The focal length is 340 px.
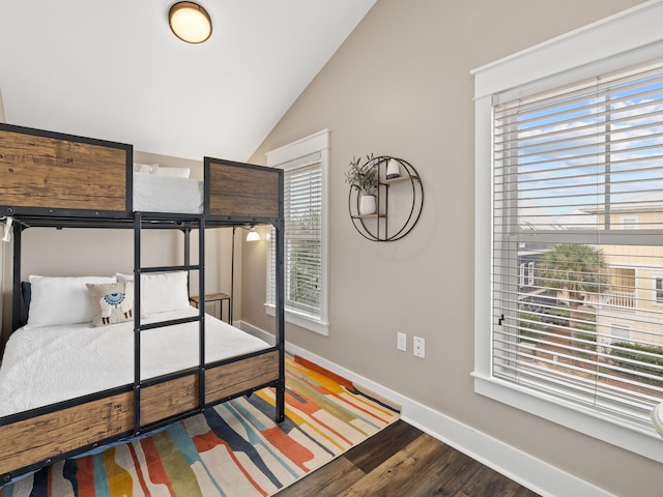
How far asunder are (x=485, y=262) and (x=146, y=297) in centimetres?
268

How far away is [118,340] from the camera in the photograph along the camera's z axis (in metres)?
2.31

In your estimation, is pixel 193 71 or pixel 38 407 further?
pixel 193 71

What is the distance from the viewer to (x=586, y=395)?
156 centimetres

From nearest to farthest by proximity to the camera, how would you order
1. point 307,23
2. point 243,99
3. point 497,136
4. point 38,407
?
point 38,407, point 497,136, point 307,23, point 243,99

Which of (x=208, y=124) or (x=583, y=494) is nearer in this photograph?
(x=583, y=494)

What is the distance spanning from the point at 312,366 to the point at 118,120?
2.75 m

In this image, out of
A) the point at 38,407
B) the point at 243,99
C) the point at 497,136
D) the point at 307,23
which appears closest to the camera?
the point at 38,407

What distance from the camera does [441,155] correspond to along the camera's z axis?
208 cm

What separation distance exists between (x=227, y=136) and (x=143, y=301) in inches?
72.0

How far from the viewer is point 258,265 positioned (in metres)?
3.91

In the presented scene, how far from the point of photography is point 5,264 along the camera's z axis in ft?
9.24

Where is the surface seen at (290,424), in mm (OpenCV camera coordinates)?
(-266, 1141, 2221)

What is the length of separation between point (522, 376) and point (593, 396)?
0.30 meters

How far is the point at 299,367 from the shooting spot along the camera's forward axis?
123 inches

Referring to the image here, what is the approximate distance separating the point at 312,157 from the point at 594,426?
2.61 meters

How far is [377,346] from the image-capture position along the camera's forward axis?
2.51 meters

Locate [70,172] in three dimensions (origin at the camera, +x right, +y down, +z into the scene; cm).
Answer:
(-115, -34, 151)

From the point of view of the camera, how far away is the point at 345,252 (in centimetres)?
276

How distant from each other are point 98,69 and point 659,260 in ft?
11.5

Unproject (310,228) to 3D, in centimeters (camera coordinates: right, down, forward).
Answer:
(-20, -19, 320)

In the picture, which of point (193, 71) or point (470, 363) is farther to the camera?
point (193, 71)

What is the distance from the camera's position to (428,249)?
7.09 ft
